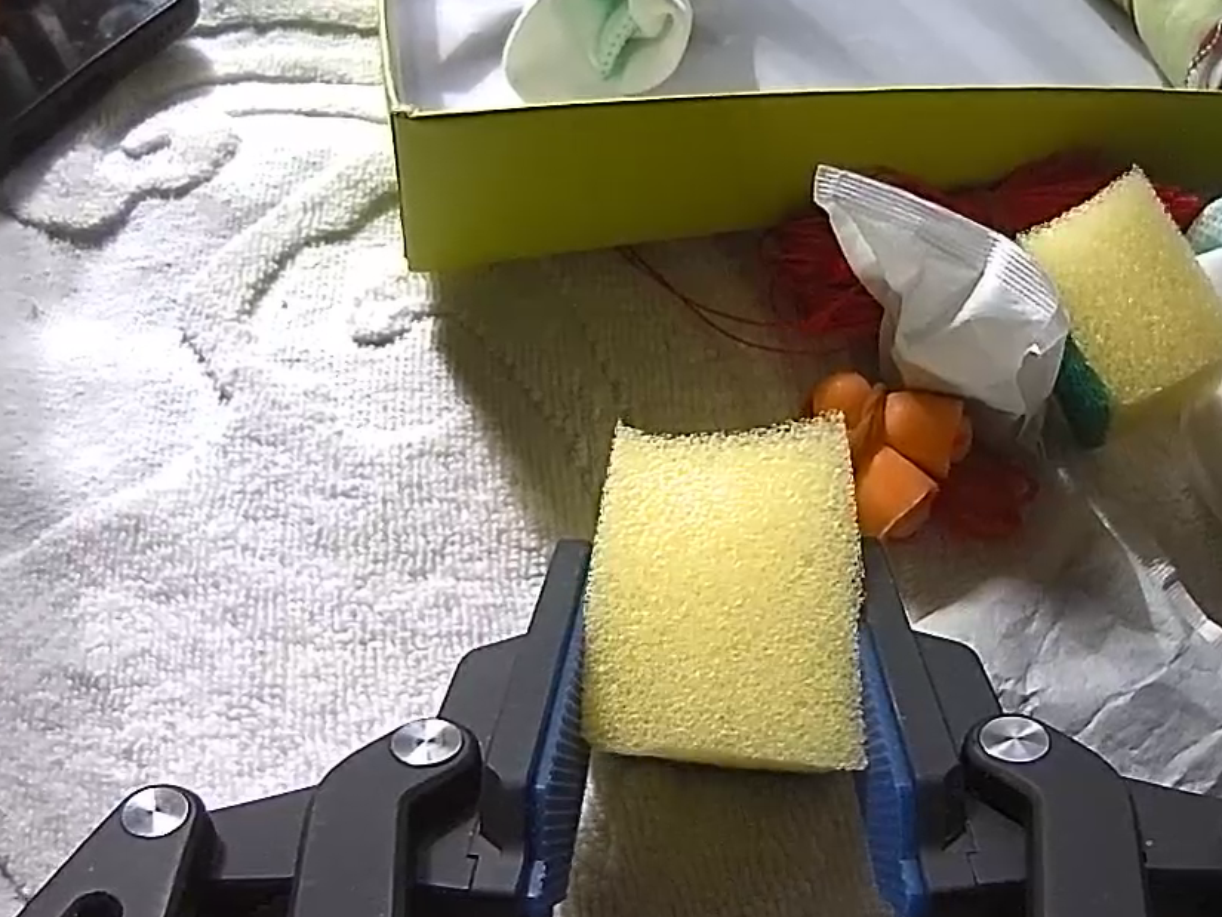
Is the yellow sponge at pixel (725,565) farther from the camera than the phone at pixel (9,9), or is it the other way around? -> phone
width of the yellow sponge at pixel (725,565) in millimetres? Leave out the unit. -> 32
Which is more close to camera, the white packet at pixel (972,310) or the lime-green box at pixel (898,22)? -> white packet
